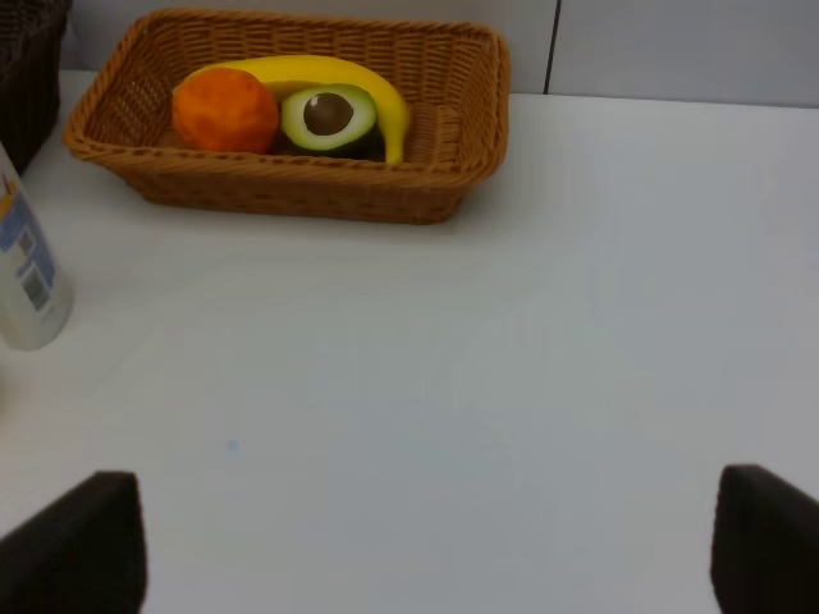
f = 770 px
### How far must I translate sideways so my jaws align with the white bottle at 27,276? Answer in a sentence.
The arm's lateral step to align the jaws with the white bottle at 27,276 is 22.4 cm to the left.

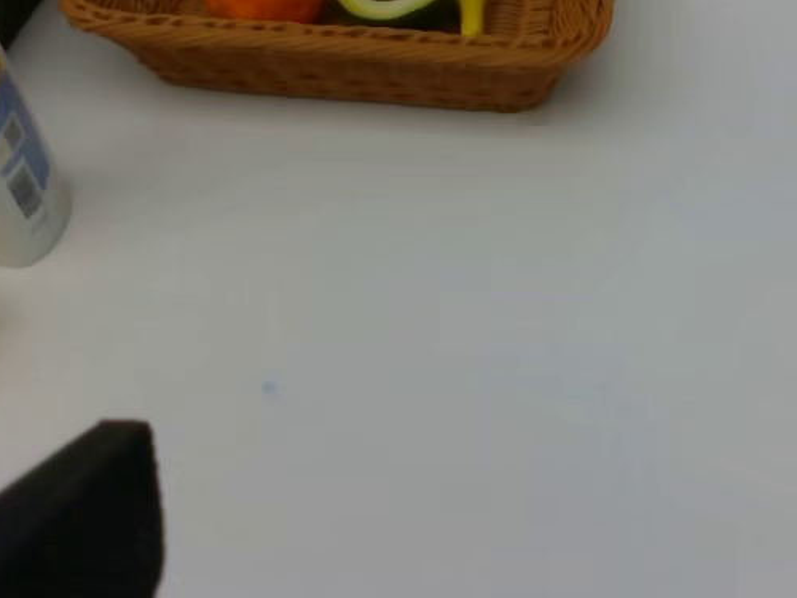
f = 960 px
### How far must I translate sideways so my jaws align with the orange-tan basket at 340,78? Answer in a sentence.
The arm's lateral step to align the jaws with the orange-tan basket at 340,78 is 8.6 cm to the left.

